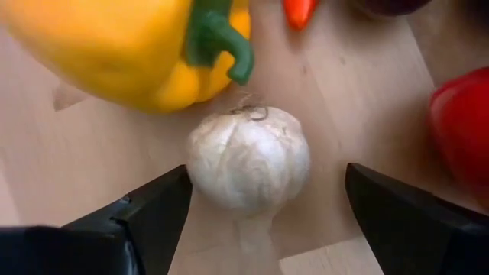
which way to nudge the arm for the yellow pepper at [122, 46], left or right
Left
Estimate the vertical offset, in the tool frame, from the end-effector axis to the pale garlic bulb at [248, 159]. [millimetres]
Up by 19 millimeters
Estimate the left/right move needed to align the gripper with the pale garlic bulb at [248, 159]. [millimetres]
Left by 9 millimeters
